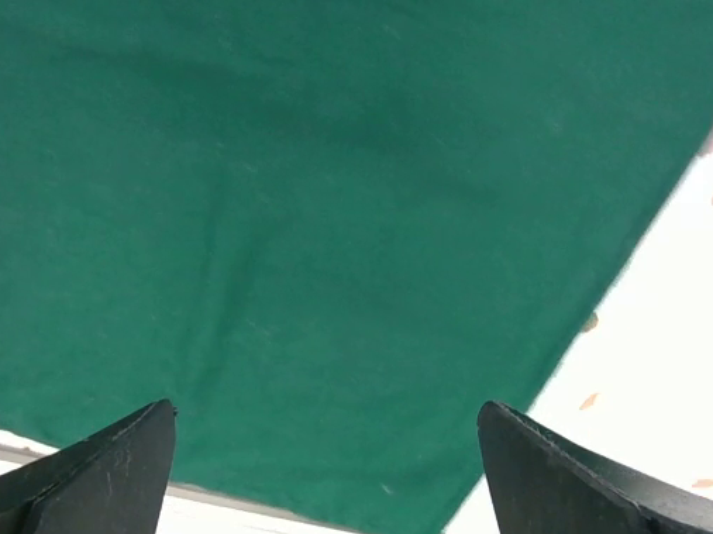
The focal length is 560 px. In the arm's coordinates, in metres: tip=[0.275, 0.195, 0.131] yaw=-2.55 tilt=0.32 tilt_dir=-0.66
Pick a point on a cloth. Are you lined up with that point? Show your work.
Cloth: at (223, 212)
Where the gripper would land: (357, 243)
Offset right in the picture ≈ -0.060 m
Offset up in the picture ≈ 0.013 m
Picture right, in the arm's axes = (cos(yaw), sin(yaw)) = (cos(-2.55), sin(-2.55)) = (-0.830, -0.558)
Picture up, in the arm's axes = (-sin(yaw), cos(yaw)) = (0.558, -0.830)
Move = offset right × picture right + offset up × picture up = -0.060 × (-0.830, -0.558) + 0.013 × (0.558, -0.830) = (0.057, 0.023) m
Target = tip + move = (0.275, 0.195) + (0.057, 0.023) = (0.332, 0.218) m
Distance to move = √(0.057² + 0.023²) = 0.061 m
Lined up (within 0.02 m)? 0.061 ≥ 0.02, so no
